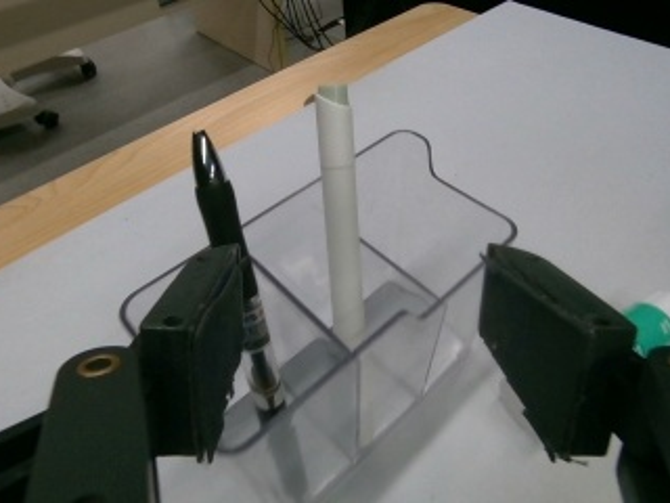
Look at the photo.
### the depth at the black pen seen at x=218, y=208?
Roughly 135 millimetres.

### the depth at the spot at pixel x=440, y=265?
Roughly 212 millimetres.

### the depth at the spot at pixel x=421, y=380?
Roughly 193 millimetres.

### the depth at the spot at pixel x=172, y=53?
Roughly 1834 millimetres.

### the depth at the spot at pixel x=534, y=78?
Roughly 402 millimetres.

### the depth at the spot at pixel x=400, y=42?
Roughly 500 millimetres.

